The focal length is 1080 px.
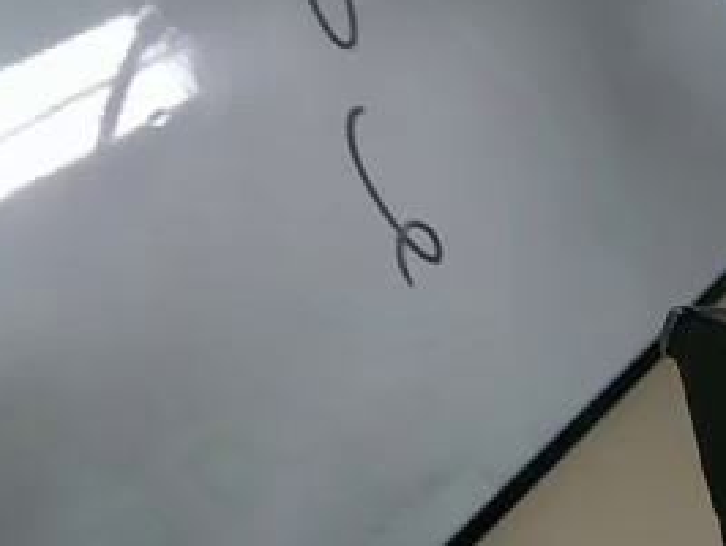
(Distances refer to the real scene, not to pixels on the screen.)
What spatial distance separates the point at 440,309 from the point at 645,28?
10.4 centimetres

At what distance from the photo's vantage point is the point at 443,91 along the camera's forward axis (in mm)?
228

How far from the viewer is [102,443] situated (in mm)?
168

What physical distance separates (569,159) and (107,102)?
0.359 ft

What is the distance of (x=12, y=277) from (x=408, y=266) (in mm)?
79

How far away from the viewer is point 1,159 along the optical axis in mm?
168

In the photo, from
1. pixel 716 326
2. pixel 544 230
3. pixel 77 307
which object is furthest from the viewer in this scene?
pixel 544 230

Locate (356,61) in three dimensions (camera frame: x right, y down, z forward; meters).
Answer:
(-0.002, -0.042, 0.216)

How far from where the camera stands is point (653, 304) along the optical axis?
0.250 m

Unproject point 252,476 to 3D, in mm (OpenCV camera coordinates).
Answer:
(-19, 35, 183)

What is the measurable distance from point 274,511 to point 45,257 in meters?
0.058

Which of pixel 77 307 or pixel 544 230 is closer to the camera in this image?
pixel 77 307

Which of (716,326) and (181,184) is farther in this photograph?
(181,184)

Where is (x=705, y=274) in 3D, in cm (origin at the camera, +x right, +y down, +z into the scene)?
(7.9, 0.0, 26.4)

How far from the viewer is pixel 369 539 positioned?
7.61 inches

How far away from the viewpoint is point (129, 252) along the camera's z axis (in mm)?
178

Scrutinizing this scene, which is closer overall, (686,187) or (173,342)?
(173,342)

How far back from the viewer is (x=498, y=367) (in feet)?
0.719

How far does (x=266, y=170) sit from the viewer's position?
198mm

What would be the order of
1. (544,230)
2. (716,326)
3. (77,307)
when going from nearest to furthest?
1. (716,326)
2. (77,307)
3. (544,230)

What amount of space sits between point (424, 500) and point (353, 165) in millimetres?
65

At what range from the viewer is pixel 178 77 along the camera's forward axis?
7.53 inches

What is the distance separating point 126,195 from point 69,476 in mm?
48
